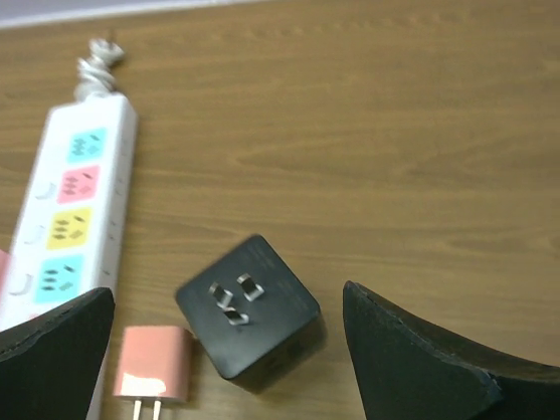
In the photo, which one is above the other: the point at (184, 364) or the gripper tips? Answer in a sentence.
In the photo, the gripper tips are above the point at (184, 364).
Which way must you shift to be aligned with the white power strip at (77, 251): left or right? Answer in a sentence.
The lateral correction needed for the white power strip at (77, 251) is to the left.
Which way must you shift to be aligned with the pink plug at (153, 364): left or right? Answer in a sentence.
The lateral correction needed for the pink plug at (153, 364) is to the left.
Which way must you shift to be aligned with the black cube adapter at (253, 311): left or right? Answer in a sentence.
The lateral correction needed for the black cube adapter at (253, 311) is to the right.
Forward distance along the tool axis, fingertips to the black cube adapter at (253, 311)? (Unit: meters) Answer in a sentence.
Projected onto the approach axis, the distance from the fingertips to the black cube adapter at (253, 311) comes to 0.020 meters.
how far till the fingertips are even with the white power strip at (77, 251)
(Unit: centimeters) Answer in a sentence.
The remaining forward travel before the fingers are even with the white power strip at (77, 251) is 9.8 centimeters.
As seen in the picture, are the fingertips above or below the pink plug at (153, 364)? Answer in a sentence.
The fingertips appear above the pink plug at (153, 364) in the picture.
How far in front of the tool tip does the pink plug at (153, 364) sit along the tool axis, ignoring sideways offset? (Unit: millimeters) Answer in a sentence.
Along the tool axis, the pink plug at (153, 364) sits beyond the tool tip by 14 millimeters.
